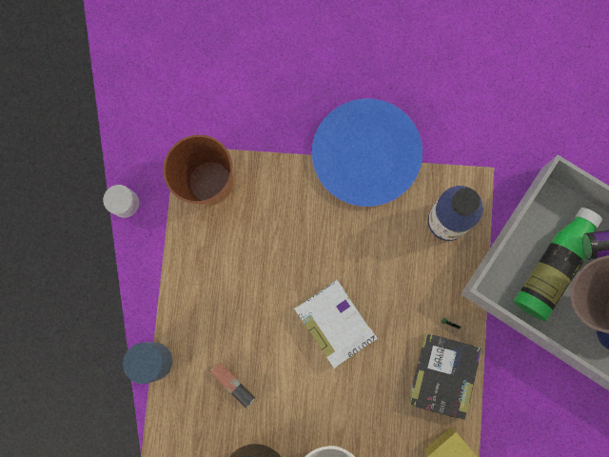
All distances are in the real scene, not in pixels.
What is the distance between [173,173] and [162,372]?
25.2cm

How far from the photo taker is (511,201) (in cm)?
96.2

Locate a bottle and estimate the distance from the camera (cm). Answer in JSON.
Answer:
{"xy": [455, 212], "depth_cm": 83.0}

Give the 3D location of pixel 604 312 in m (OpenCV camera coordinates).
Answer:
(0.366, 0.103, 0.889)

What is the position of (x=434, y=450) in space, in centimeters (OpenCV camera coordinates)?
(15.7, 26.9, 88.2)

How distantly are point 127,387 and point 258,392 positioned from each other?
3.030 feet

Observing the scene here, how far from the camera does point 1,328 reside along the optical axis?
1.81 m

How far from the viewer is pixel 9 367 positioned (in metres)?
1.80

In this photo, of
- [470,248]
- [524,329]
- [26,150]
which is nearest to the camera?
[524,329]

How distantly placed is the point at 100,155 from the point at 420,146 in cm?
112.3

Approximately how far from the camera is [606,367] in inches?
36.32

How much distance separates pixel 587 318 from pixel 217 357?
0.46m

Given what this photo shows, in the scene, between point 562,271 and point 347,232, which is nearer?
point 562,271

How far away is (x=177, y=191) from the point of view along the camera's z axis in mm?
916

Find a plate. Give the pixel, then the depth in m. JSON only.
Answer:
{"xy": [366, 152], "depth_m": 0.978}

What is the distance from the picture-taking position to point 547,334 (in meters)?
0.93

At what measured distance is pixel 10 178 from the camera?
1864mm

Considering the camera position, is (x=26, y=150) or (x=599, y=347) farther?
(x=26, y=150)

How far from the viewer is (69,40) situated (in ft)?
6.25
